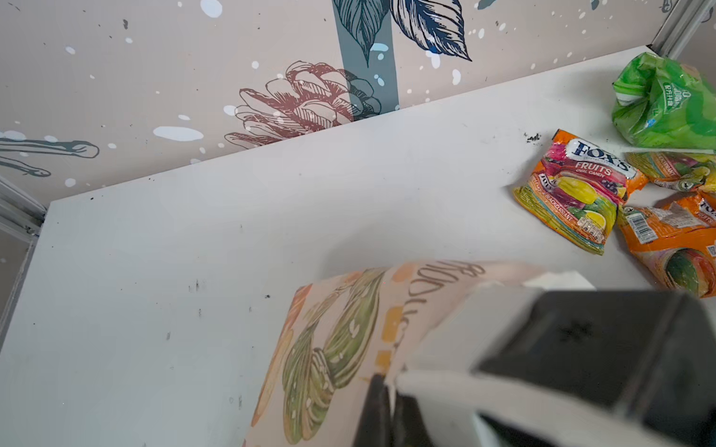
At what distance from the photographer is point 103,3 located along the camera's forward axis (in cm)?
38.7

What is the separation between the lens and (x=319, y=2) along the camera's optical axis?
432mm

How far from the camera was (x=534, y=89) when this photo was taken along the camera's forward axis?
1.801 feet

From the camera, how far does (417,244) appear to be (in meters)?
0.432

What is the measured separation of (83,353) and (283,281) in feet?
0.796

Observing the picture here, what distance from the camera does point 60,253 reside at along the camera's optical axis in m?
0.503

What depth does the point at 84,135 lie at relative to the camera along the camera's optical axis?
502mm

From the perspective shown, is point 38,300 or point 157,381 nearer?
point 157,381

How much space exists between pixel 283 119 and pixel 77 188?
34.8 centimetres

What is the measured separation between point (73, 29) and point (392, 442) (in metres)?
0.540

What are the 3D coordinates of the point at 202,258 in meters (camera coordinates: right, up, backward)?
(-0.211, -0.044, -0.467)

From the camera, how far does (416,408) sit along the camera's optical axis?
7.7cm

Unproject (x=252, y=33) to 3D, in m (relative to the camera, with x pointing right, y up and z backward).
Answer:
(-0.142, 0.246, -0.445)

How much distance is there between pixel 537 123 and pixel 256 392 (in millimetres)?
547

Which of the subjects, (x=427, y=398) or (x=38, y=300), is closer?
(x=427, y=398)

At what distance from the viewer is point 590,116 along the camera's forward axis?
0.502 meters

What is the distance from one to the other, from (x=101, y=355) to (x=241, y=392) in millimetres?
184

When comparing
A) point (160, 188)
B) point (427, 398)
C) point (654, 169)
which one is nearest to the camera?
point (427, 398)

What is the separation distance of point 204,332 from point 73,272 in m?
0.226

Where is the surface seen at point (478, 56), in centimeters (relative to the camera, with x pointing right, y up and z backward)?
(21.7, 28.1, -54.1)

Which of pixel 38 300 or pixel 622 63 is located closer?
pixel 38 300

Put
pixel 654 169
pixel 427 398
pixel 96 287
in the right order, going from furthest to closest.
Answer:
pixel 96 287, pixel 654 169, pixel 427 398

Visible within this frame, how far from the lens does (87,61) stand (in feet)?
1.410
